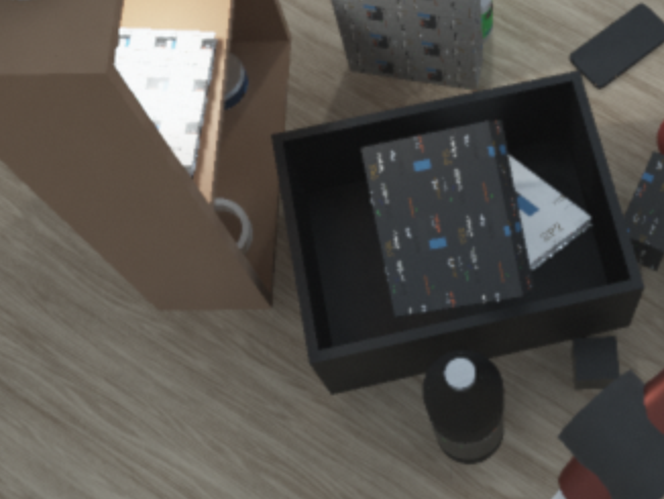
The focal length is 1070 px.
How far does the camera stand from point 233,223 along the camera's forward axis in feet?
4.932

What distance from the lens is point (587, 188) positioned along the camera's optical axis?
1398mm

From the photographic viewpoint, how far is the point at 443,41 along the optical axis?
1.426 meters

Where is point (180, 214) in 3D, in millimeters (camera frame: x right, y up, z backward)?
(-154, 37, -1153)

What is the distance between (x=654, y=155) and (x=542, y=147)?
0.564 feet

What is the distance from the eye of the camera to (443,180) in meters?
1.235

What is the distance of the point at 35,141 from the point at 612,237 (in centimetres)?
67.8

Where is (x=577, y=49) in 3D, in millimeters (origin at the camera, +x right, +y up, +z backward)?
(357, 291, -1525)

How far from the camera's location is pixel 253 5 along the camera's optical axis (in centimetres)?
150.4

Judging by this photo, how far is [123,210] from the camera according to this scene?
1150mm

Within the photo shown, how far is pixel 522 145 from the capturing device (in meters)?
1.489

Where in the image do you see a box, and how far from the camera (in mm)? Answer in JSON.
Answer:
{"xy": [658, 206], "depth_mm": 1351}

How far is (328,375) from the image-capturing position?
4.348 feet
